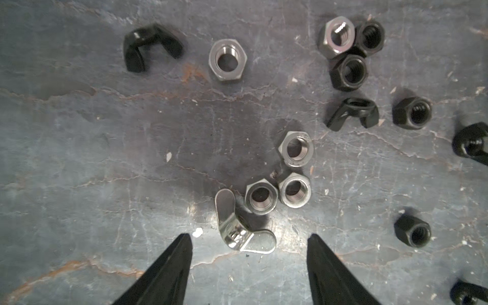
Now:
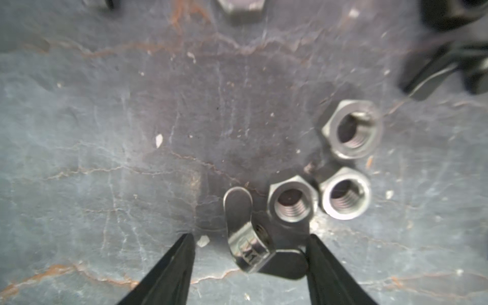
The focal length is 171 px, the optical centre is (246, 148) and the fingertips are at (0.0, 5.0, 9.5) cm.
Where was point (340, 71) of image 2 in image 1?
[289, 112]
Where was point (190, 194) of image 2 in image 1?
[190, 195]
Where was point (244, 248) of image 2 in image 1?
[230, 230]
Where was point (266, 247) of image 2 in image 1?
[246, 229]
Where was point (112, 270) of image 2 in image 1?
[121, 262]
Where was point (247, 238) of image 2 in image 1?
[232, 224]
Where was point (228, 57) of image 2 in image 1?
[219, 102]
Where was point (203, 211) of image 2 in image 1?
[199, 209]
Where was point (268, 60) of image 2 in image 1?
[244, 105]
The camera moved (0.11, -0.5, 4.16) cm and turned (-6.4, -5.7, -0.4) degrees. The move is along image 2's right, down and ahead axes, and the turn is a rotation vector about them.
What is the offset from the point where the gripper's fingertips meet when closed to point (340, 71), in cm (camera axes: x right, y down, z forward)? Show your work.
Match in image 1: (289, 112)
Lens distortion: small
Corrected for the turn = (289, 112) rotated by (6.4, 5.7, 0.4) degrees = (310, 90)
Parallax in x = 310 - 340 = -30 px
Pixels from centre = 310 - 246 = 64 px
Depth = (focal length · move right - pixels from centre · move ahead) / parallax = (171 · 0.11 - 64 · 4.16) / (-30) = (18.81 - 266.24) / (-30) = -247.43 / (-30) = 8.2 cm
Right of the camera ≈ 4.5 cm
Down from the camera ≈ -3.5 cm
Offset = (right, down, depth) - fingertips = (4.5, -3.5, 8.2) - (0.0, 5.0, 9.5) = (4.5, -8.5, -1.3) cm
If I closed now, would that point be between the fingertips? no
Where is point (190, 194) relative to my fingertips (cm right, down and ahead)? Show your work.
Match in image 1: (190, 195)
Lens distortion: small
Corrected for the turn = (190, 195) rotated by (6.4, 5.7, 0.4) degrees = (209, 174)
Parallax in y = 174 - 194 = -20 px
Pixels from centre = 174 - 148 = 26 px
Depth = (focal length · move down - pixels from centre · move ahead) / parallax = (171 · (-0.5) - 26 · 4.16) / (-20) = (-85.5 - 108.16) / (-20) = -193.66 / (-20) = 9.7 cm
Right of the camera = (x - centre x) · depth / focal length = (190 - 246) · 9.7 / 171 = -3.2 cm
Down from the camera = (y - centre y) · depth / focal length = (194 - 148) · 9.7 / 171 = 2.6 cm
Offset = (right, down, depth) - fingertips = (-3.2, 2.6, 9.7) - (0.0, 5.0, 9.5) = (-3.2, -2.4, 0.2) cm
If I closed now, would that point be between the fingertips? no
